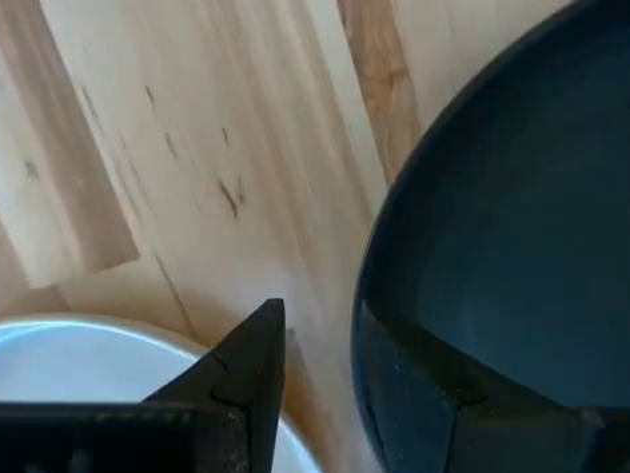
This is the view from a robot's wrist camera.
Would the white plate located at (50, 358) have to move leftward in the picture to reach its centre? No.
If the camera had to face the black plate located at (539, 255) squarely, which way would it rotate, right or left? Right.
